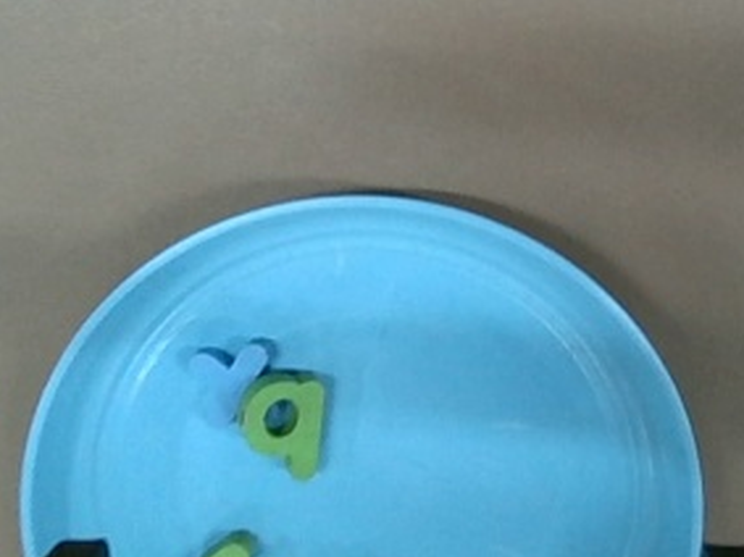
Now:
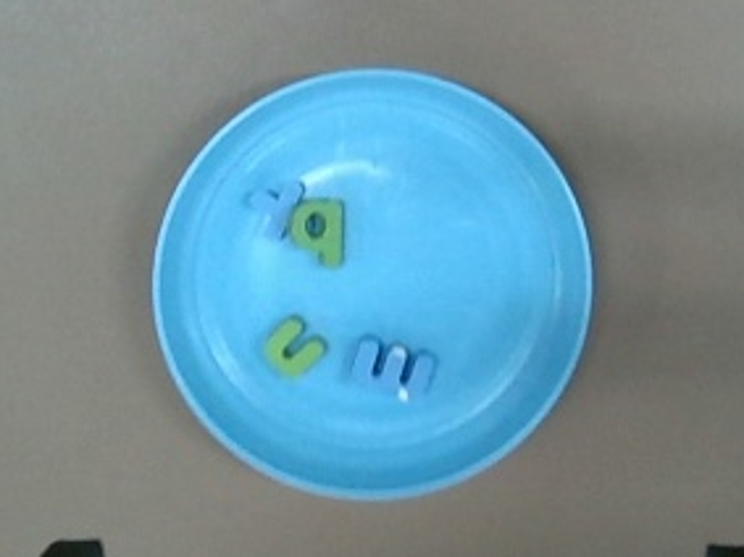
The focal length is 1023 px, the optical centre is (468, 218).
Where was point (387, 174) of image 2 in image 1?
[401, 340]
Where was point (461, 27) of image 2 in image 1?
[536, 127]
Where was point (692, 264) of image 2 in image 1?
out of view
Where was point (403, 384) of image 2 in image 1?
out of view
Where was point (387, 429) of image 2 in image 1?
out of view
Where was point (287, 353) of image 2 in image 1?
out of view
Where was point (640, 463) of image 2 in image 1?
out of view
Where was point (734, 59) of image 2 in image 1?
out of view
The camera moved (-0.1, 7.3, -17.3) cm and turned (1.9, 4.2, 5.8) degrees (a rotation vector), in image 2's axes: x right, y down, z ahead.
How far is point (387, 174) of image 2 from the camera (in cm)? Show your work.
Match in image 1: (401, 340)
Lens distortion: small
Corrected for the turn = (401, 340) rotated by (-1.9, -4.2, -5.8) degrees = (339, 386)
Shift in y = 386 - 174 = 212 px
Pixels from centre = 386 - 218 = 168 px
Depth = (focal length * move down - pixels from centre * move ahead) / shift = (1023 * 7.3 - 168 * (-17.3)) / 212 = (7467.9 - (-2906.4)) / 212 = 10374.3 / 212 = 48.9 cm
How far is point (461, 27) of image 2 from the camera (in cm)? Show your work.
Match in image 1: (536, 127)
Lens distortion: small
Corrected for the turn = (536, 127) rotated by (-1.9, -4.2, -5.8) degrees = (453, 159)
Shift in y = 159 - 27 = 132 px
Pixels from centre = 159 - 218 = -59 px
Depth = (focal length * move down - pixels from centre * move ahead) / shift = (1023 * 7.3 - (-59) * (-17.3)) / 132 = (7467.9 - 1020.7) / 132 = 6447.2 / 132 = 48.8 cm
